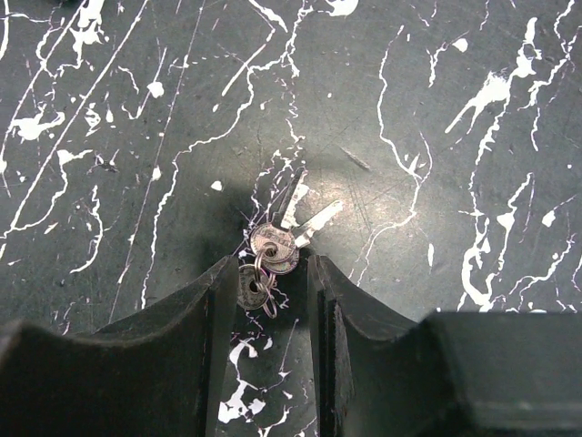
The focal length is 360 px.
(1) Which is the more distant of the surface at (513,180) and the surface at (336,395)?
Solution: surface at (513,180)
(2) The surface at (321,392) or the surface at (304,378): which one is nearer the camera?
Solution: surface at (321,392)
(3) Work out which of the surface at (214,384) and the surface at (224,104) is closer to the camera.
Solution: surface at (214,384)
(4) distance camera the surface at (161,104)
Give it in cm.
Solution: 15.4
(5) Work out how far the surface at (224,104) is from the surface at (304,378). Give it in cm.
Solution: 13.0
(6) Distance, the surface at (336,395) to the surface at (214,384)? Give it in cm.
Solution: 3.6
